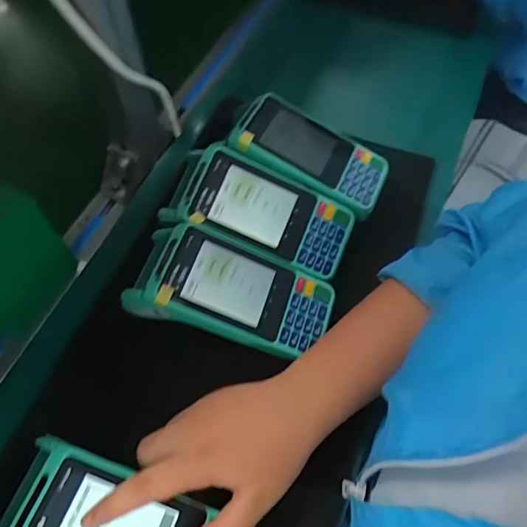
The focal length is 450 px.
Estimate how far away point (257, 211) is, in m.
0.383
